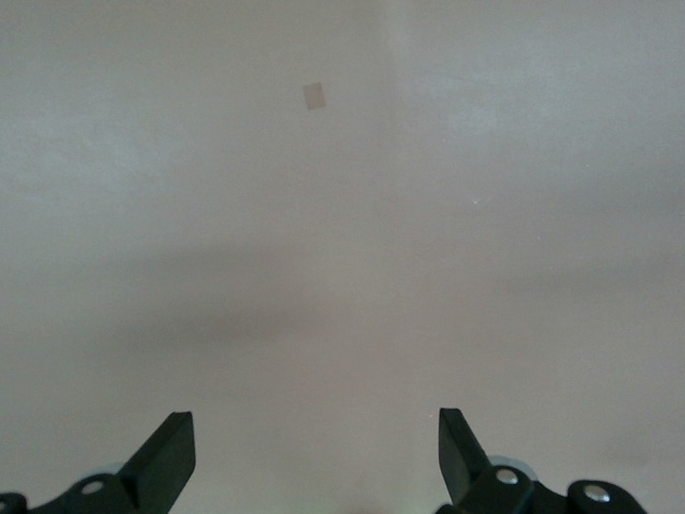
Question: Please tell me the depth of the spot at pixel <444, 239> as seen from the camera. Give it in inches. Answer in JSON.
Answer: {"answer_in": 21.8}

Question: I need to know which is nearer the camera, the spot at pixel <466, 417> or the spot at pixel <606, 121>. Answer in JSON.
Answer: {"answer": "spot at pixel <606, 121>"}

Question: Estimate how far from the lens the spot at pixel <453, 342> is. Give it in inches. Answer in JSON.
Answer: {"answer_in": 23.1}

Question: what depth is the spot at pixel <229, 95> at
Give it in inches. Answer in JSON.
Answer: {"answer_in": 20.4}

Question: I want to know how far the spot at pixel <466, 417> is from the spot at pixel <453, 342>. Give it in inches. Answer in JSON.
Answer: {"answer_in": 4.8}

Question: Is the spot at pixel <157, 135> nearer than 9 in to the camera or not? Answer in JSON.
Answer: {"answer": false}

